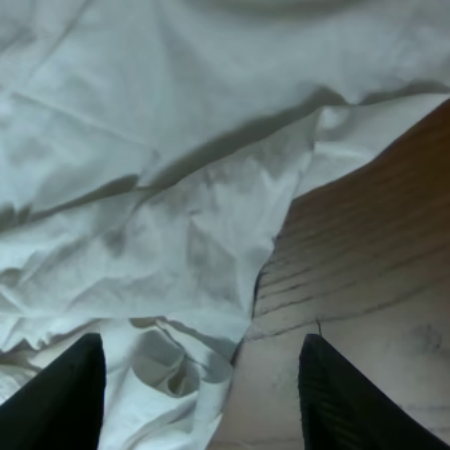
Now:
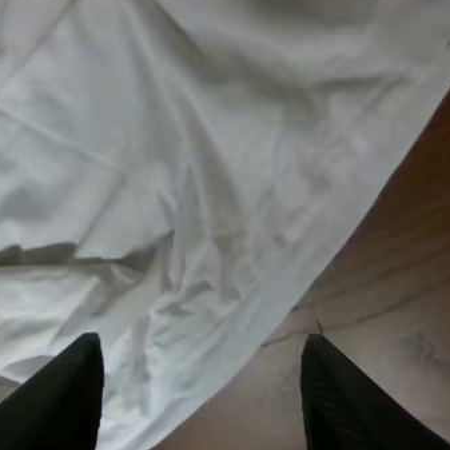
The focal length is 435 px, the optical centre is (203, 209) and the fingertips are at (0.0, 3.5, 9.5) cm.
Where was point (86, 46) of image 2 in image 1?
[113, 29]
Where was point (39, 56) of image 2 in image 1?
[68, 41]
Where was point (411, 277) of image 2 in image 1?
[421, 267]
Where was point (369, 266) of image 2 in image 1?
[379, 258]
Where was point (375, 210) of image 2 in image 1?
[386, 204]
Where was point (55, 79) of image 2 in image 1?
[85, 63]
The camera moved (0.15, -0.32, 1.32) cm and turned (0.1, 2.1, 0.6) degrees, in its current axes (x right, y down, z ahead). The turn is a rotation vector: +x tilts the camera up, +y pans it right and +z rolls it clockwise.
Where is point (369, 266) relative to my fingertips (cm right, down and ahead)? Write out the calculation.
Match in image 1: (379, 258)
Lens distortion: small
With the camera's turn undone = (379, 258) rotated by (-0.1, -2.1, -0.6) degrees = (361, 256)
Parallax in y = 256 - 266 = -10 px
Pixels from centre = 256 - 209 = 47 px
Depth = (focal length × move down - pixels from centre × move ahead) / parallax = (435 × (-0.32) - 47 × 1.32) / (-10) = (-139.2 - 62.04) / (-10) = -201.24 / (-10) = 20.1 cm
Right of the camera = (x - centre x) × depth / focal length = (369 - 203) × 20.1 / 435 = 7.7 cm
Down from the camera = (y - centre y) × depth / focal length = (266 - 209) × 20.1 / 435 = 2.6 cm
Offset = (right, down, depth) - fingertips = (7.7, 2.6, 20.1) - (0.0, 3.5, 9.5) = (7.7, -0.9, 10.6) cm
Between the fingers? no
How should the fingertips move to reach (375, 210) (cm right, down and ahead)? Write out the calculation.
Match in image 1: (386, 204)
Lens distortion: small
With the camera's turn undone = (386, 204) rotated by (-0.1, -2.1, -0.6) degrees = (367, 203)
Parallax in x = 367 - 375 = -8 px, too small to triangulate
Depth by eye ≈ 19.9 cm
Right of the camera = (x - centre x) × depth / focal length = (375 - 203) × 19.9 / 435 = 7.9 cm
Down from the camera = (y - centre y) × depth / focal length = (210 - 209) × 19.9 / 435 = 0.0 cm
Offset = (right, down, depth) - fingertips = (7.9, 0.0, 19.9) - (0.0, 3.5, 9.5) = (7.9, -3.5, 10.4) cm
Between the fingers? no
